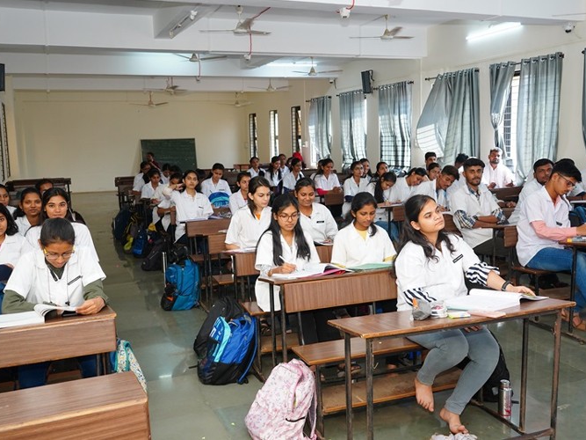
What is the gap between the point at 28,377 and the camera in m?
2.88

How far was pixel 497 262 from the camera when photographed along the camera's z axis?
17.8ft

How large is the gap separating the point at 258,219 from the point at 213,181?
12.8 feet

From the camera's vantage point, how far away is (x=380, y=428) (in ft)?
9.53

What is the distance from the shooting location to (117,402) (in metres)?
1.80

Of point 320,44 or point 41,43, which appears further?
point 320,44

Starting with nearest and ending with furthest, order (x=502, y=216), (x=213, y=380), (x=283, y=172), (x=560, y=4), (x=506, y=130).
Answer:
1. (x=213, y=380)
2. (x=502, y=216)
3. (x=560, y=4)
4. (x=506, y=130)
5. (x=283, y=172)

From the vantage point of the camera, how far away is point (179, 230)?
6071 millimetres

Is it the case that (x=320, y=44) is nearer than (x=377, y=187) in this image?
No

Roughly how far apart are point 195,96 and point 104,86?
4.94 m

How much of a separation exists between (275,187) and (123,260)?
10.2ft

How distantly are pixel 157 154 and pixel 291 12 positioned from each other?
1210cm

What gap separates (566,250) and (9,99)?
12.6 metres

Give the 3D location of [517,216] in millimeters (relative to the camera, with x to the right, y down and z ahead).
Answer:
(2078, -28, 5427)

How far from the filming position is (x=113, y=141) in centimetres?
1927

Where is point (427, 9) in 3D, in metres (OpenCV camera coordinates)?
(1.46, -2.28, 6.35)

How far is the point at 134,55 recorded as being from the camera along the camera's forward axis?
11.2 m

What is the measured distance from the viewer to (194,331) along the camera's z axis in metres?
4.53

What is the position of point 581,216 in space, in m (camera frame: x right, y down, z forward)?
(2.85, -0.03, 5.82)

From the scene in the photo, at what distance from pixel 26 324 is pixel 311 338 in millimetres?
1714

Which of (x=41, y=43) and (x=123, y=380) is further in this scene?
(x=41, y=43)

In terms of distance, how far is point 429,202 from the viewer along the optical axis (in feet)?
9.34

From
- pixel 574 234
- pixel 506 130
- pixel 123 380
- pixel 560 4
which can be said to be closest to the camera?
pixel 123 380
